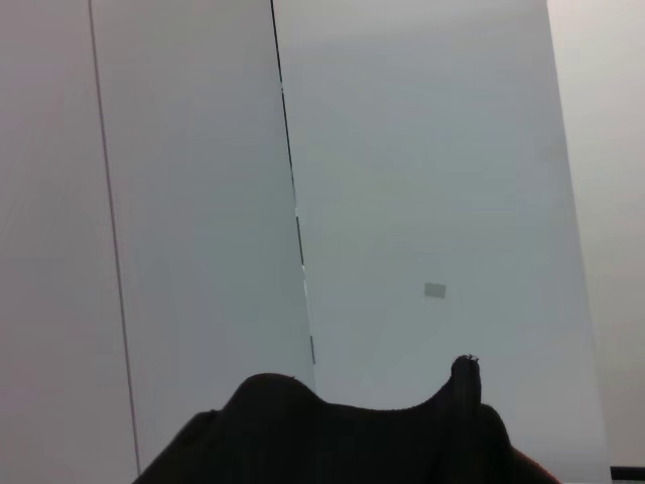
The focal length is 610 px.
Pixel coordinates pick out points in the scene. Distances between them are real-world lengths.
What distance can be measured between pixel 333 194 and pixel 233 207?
20.9 centimetres

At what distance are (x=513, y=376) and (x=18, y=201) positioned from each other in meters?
0.666

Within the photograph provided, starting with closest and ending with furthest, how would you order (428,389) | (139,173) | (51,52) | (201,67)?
(51,52)
(139,173)
(201,67)
(428,389)

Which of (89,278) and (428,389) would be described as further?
(428,389)

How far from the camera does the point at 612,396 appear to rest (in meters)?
2.327

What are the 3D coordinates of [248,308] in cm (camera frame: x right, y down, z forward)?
(-8.8, 8.3, 80.3)

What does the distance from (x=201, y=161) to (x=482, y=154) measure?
1.304ft

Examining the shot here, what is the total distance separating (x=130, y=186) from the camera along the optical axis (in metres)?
0.617

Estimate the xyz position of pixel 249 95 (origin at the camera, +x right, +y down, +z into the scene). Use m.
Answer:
(-0.095, -0.214, 0.879)

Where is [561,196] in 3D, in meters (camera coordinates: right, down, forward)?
(0.333, -0.066, 0.838)

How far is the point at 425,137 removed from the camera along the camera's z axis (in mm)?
902

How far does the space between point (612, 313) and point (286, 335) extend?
1822 mm

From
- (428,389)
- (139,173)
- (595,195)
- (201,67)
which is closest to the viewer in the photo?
(139,173)

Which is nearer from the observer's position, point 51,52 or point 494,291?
point 51,52

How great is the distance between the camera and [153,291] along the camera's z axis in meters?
0.630

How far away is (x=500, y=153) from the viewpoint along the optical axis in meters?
0.865

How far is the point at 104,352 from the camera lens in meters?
0.560

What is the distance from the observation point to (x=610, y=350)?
231.8 cm

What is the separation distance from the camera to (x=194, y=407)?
2.200 ft

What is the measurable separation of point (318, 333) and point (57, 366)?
0.504 meters

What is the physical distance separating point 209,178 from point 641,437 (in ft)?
7.257

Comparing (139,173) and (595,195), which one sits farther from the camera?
(595,195)

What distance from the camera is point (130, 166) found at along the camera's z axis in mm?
621
